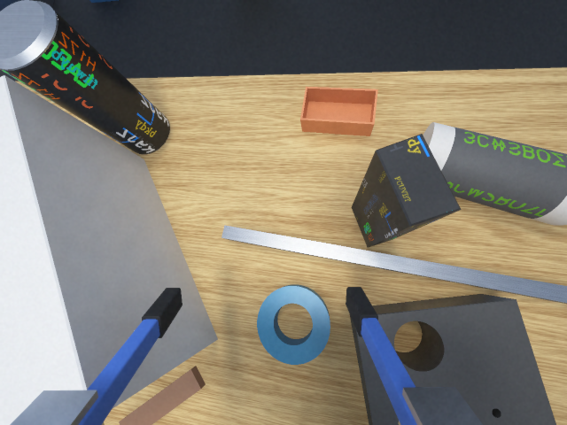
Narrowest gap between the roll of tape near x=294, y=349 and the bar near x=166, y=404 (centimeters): 6.8 cm
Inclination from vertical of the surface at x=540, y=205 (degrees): 31 degrees
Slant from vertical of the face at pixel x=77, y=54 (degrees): 0 degrees
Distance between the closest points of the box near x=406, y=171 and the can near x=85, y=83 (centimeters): 21.0 cm
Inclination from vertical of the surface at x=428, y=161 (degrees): 89 degrees
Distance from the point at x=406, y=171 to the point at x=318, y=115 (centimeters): 16.7 cm
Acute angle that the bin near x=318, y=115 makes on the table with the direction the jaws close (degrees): 10 degrees
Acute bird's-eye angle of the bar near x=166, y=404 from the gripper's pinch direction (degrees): 35 degrees
